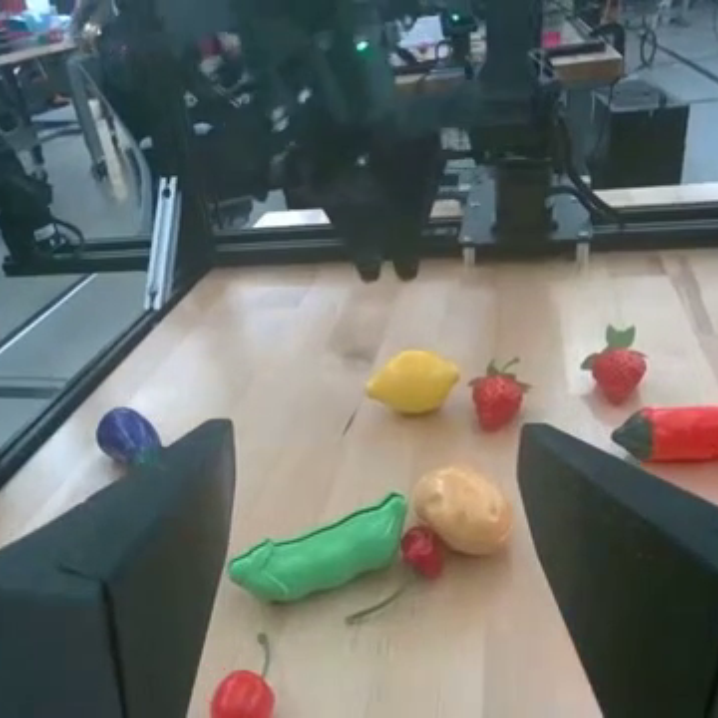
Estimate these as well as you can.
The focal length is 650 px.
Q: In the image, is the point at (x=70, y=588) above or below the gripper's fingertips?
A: The point at (x=70, y=588) appears below the gripper's fingertips in the image.
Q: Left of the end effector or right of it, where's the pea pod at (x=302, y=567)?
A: For the pea pod at (x=302, y=567), it's left.
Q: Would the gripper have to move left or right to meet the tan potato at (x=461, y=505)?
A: Easy: right.
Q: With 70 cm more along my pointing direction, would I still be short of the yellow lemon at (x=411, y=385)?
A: no
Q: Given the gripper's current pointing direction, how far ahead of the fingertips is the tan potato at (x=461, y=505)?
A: 178 mm forward.
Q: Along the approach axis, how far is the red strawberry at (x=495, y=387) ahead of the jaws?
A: 286 mm.
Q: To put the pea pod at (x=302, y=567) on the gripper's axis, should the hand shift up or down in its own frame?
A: Shift down.
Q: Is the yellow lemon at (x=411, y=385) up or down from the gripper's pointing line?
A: It's down.
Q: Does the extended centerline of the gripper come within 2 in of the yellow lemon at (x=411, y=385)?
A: no
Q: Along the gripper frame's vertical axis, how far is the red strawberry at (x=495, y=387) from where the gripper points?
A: You'd move 110 mm down.
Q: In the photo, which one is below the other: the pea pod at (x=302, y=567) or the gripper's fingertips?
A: In the photo, the pea pod at (x=302, y=567) is below the gripper's fingertips.
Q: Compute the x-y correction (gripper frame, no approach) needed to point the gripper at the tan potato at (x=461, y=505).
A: Go 60 mm right and 127 mm down.
